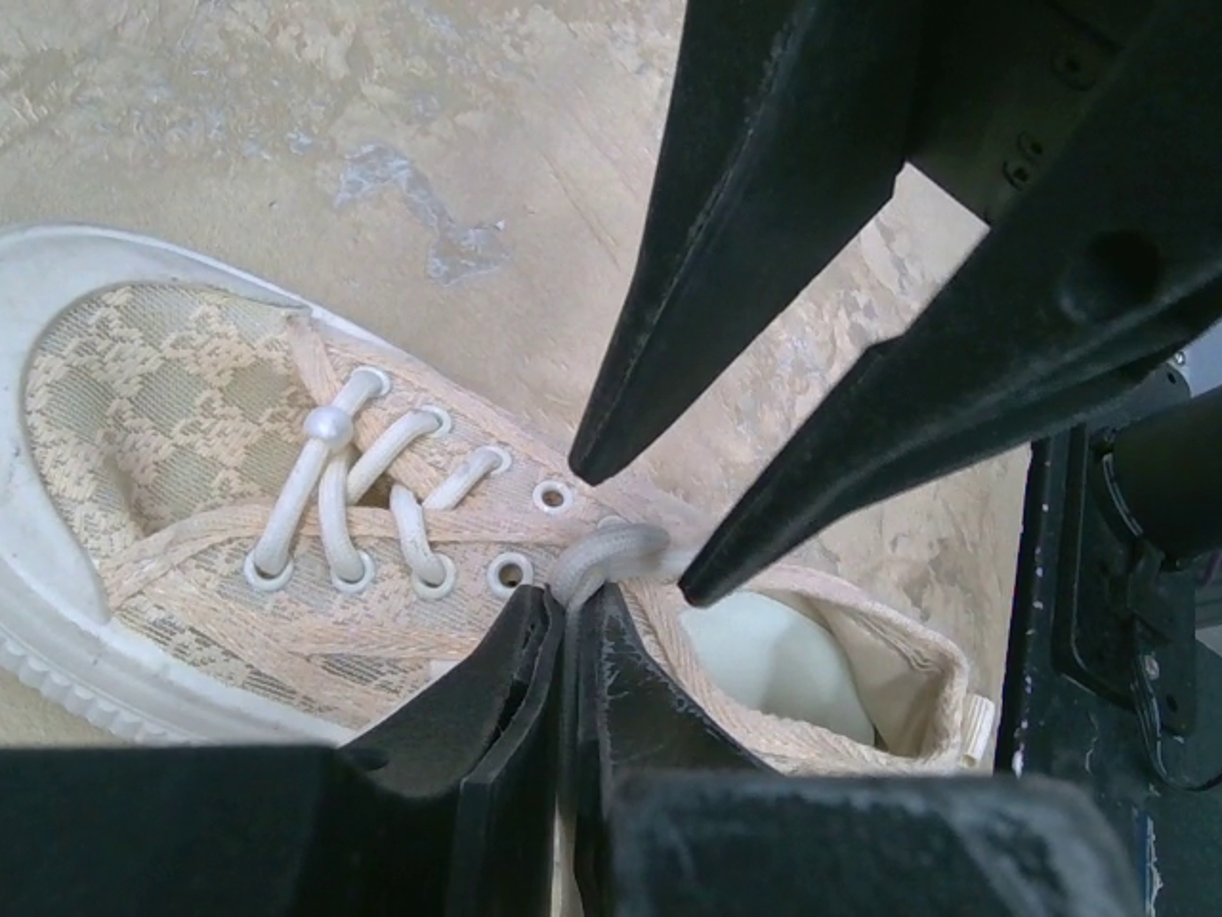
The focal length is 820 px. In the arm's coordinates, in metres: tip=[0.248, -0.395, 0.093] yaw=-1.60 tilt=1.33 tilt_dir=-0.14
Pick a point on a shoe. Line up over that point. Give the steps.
Shoe: at (220, 516)
Where the gripper would land: (461, 688)
Gap right in the image ≈ -0.061 m
Gap up in the image ≈ 0.016 m
Image right, in the arm's axes = (cos(yaw), sin(yaw)) = (cos(-1.60), sin(-1.60)) = (-0.029, -1.000)
Image up, in the arm's axes = (-sin(yaw), cos(yaw)) = (1.000, -0.029)
Move = gap right * image right + gap up * image up = -0.061 * (-0.029, -1.000) + 0.016 * (1.000, -0.029) = (0.018, 0.061) m
Goal = tip + move = (0.248, -0.395) + (0.018, 0.061) = (0.266, -0.334) m
Length of the move = sqrt(0.018^2 + 0.061^2) = 0.064 m
Lined up to begin with (within 0.02 m)? 0.064 >= 0.02, so no
